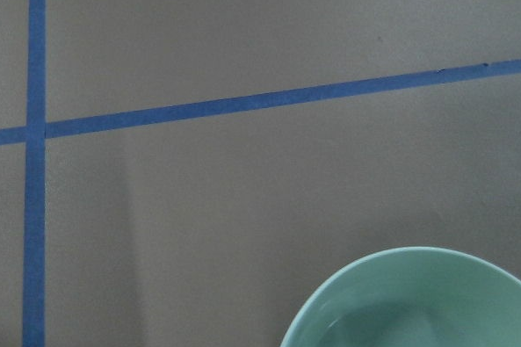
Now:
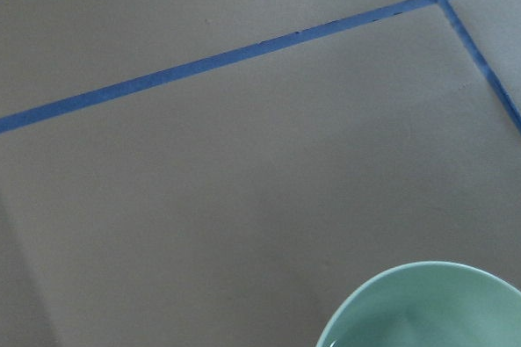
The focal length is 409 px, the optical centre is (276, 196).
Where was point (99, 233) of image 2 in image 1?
[223, 255]
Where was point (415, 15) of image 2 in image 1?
out of view
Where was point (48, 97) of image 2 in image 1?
[198, 95]
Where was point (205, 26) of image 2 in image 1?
[376, 44]
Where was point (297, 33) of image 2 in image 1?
[484, 66]
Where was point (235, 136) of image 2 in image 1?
[395, 172]
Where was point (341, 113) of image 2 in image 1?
out of view
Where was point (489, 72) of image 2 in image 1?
out of view
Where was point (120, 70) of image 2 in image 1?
[277, 79]
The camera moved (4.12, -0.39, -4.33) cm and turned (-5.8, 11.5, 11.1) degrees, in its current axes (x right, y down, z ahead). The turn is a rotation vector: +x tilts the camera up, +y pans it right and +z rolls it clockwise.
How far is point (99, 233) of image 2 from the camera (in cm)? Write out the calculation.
In image 1: (223, 255)
Lens distortion: small
Without the rotation = (223, 255) rotated by (5.8, -11.5, -11.1) degrees = (147, 233)
Disparity in x = 147 - 99 = 48 px
Pixels from centre = 147 - 276 = -129 px
Depth = (focal length * move right - pixels from centre * move ahead) / disparity = (409 * 4.12 - (-129) * (-4.33)) / 48 = (1685.08 - 558.57) / 48 = 1126.51 / 48 = 23.5 cm
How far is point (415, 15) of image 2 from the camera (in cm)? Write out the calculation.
In image 1: out of view, so can't triangulate
Estimated depth ~ 33.4 cm
